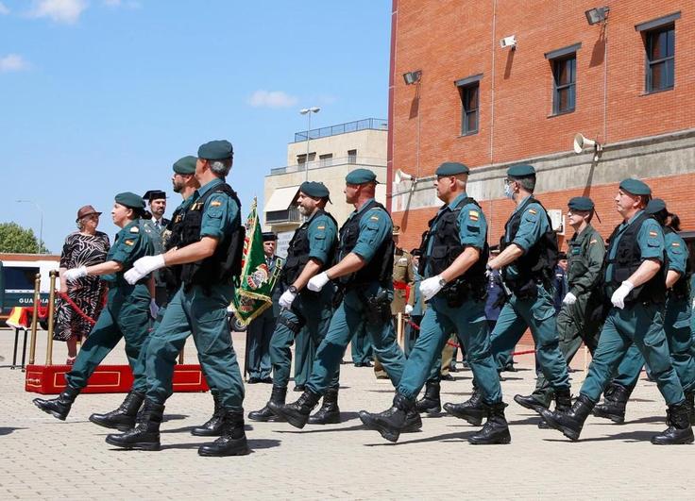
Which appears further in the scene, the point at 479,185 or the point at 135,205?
the point at 479,185

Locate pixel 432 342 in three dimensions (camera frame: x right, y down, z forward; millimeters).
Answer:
(669, 718, 8867)

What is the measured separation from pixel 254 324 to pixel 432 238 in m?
5.82

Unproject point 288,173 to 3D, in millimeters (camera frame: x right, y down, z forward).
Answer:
(-3832, -5028, 73500)

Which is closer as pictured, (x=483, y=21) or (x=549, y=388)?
(x=549, y=388)

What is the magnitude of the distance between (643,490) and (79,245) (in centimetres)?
763

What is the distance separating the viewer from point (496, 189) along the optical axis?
26.7 meters

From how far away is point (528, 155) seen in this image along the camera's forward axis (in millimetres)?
25625

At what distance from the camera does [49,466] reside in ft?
23.9

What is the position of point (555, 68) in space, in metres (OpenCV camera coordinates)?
(4.64, -4.06, 25.23)

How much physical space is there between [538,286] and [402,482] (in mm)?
3174

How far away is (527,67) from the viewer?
1019 inches

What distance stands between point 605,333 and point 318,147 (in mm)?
65690

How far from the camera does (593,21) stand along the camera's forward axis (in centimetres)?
2331

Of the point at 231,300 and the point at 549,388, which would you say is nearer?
the point at 231,300

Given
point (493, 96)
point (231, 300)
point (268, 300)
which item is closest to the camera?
point (231, 300)

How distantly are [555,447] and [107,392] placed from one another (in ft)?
16.7

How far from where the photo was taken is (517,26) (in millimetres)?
26266

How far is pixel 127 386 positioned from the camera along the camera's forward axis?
11.9 m

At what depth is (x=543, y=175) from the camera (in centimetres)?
2519

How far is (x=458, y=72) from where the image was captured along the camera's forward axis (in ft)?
93.4

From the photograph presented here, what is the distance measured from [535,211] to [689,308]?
2.29 m

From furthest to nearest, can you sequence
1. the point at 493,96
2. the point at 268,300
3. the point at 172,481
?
the point at 493,96, the point at 268,300, the point at 172,481
